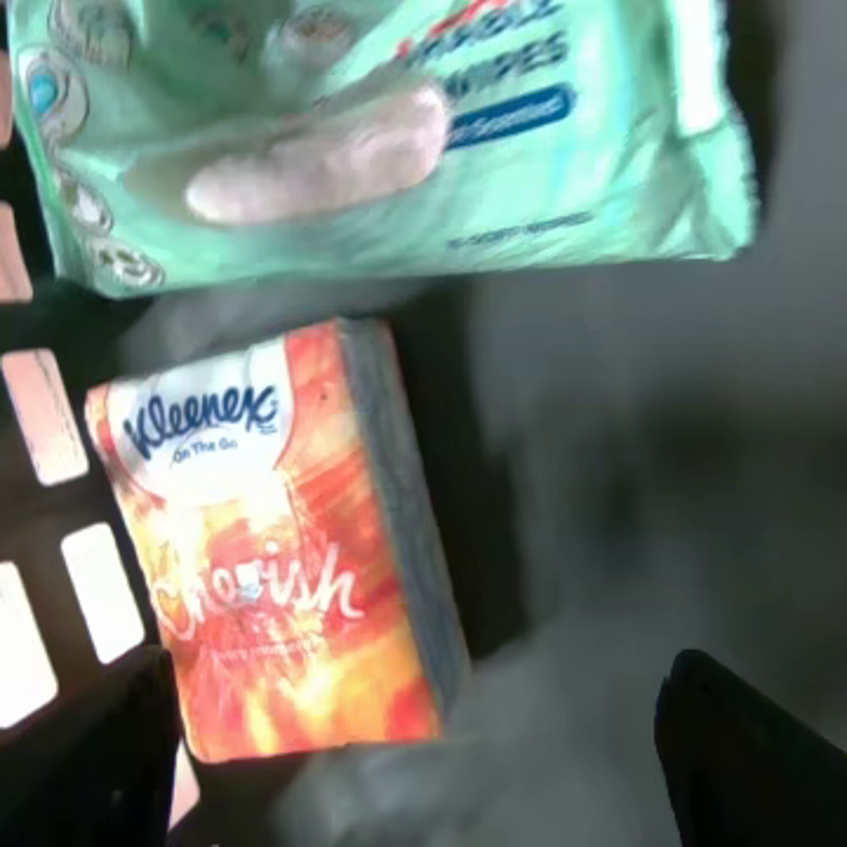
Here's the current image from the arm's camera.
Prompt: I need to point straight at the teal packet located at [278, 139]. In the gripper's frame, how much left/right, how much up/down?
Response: 19 millimetres to the left, then 61 millimetres up

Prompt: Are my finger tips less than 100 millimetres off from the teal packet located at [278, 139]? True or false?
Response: True

